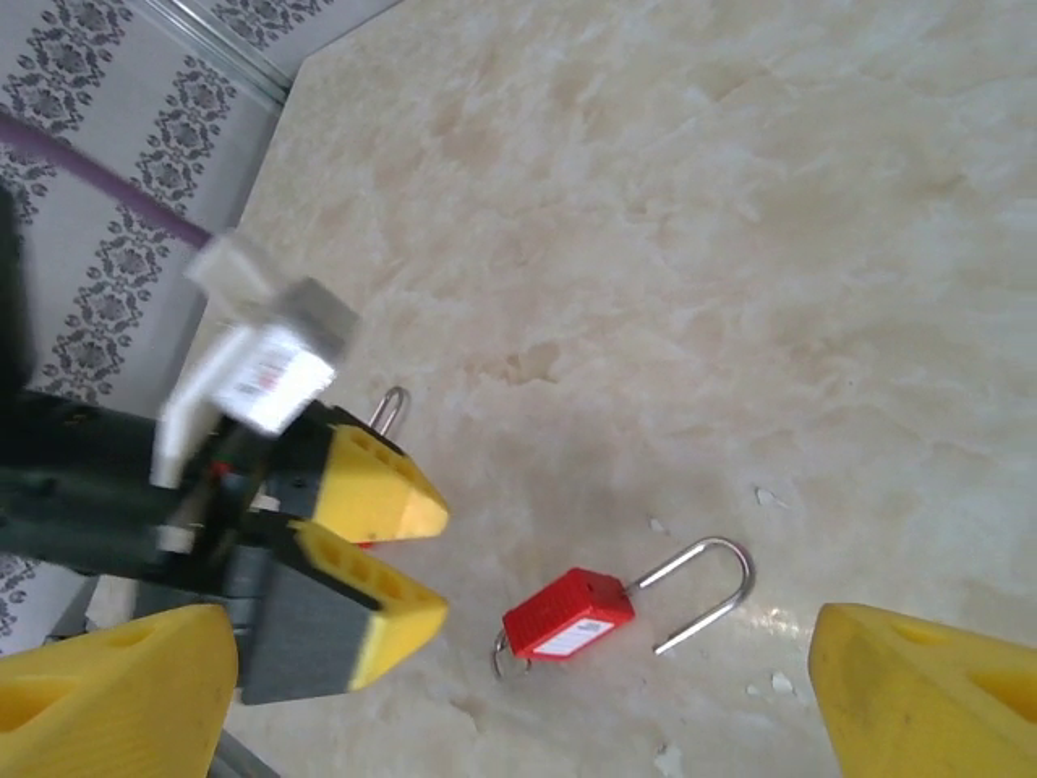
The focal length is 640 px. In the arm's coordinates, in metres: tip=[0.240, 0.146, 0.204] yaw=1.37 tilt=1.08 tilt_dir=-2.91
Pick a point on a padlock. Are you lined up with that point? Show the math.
Padlock: at (577, 608)
Going straight down, the gripper lands at: (847, 684)
Offset right in the image ≈ -0.090 m
Offset up in the image ≈ 0.032 m
Image right, in the arm's axes = (cos(yaw), sin(yaw)) = (cos(1.37), sin(1.37)) = (0.199, 0.980)
Image up, in the arm's axes = (-sin(yaw), cos(yaw)) = (-0.980, 0.199)
Move = offset right × image right + offset up × image up = -0.090 × (0.199, 0.980) + 0.032 × (-0.980, 0.199) = (-0.049, -0.082) m
New position = tip + move = (0.240, 0.146) + (-0.049, -0.082) = (0.191, 0.064) m
Distance to move = √((-0.049)² + (-0.082)²) = 0.096 m
Lined up (within 0.02 m)? 0.096 ≥ 0.02, so no
